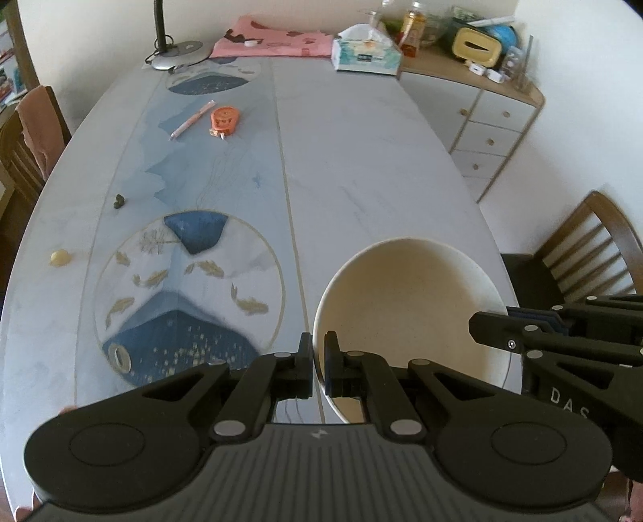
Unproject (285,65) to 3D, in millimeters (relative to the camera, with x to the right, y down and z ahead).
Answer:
(-81, -511, 630)

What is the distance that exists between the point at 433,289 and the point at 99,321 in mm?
365

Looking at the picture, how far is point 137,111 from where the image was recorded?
0.50 m

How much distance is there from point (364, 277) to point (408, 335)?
1.81 inches

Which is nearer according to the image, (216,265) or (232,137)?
(216,265)

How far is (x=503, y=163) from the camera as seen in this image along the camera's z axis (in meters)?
1.02

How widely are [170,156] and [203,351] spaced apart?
13.00 inches

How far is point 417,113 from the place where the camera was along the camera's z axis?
0.57 meters

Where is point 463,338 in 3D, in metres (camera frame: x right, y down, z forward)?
(0.088, 0.042, 0.164)

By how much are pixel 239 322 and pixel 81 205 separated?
0.34 meters

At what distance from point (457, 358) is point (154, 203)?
421 millimetres

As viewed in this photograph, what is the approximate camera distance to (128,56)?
0.69 meters

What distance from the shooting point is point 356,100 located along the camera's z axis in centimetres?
56.6

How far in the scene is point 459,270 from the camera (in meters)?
0.16

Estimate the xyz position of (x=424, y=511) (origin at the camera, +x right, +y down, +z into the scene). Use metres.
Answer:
(0.018, 0.040, 0.035)

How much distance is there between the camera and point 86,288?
0.31m

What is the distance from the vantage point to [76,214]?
36.3 centimetres

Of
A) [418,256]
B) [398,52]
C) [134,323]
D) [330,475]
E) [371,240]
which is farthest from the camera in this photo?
[398,52]

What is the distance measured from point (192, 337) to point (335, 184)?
0.946ft

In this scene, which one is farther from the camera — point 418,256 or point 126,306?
point 126,306

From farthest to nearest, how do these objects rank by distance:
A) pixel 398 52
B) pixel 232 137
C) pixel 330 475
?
pixel 398 52, pixel 232 137, pixel 330 475

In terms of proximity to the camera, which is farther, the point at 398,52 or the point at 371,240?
the point at 398,52

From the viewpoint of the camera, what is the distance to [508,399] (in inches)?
2.45
